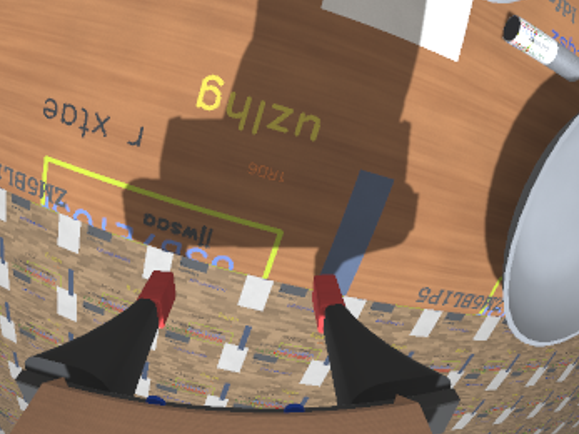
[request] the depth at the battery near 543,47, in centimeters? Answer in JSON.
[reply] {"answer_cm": 12.2}
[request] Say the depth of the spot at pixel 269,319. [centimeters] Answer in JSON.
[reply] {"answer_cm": 98.4}
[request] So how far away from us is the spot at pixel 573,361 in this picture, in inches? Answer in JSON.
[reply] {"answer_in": 50.5}
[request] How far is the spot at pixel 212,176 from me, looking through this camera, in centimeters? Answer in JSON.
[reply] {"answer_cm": 15.0}
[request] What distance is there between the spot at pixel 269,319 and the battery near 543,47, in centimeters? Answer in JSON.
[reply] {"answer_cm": 95.2}
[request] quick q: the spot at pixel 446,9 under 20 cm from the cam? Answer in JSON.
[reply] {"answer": true}
